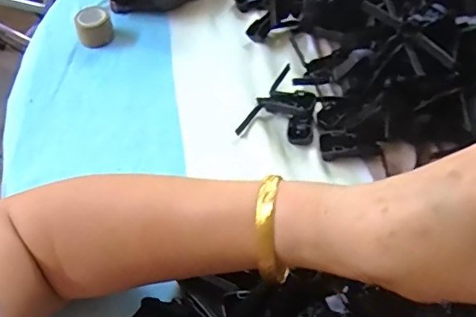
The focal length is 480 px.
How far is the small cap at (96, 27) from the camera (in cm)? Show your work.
Opposite edges: (94, 5), (94, 48)
Actual size ~ 4.5 cm
Size in pixels = 48 - 5 = 43 px
Distance from the camera = focal length * actual size / size in pixels = 480 * 4.5 / 43 = 50.2 cm
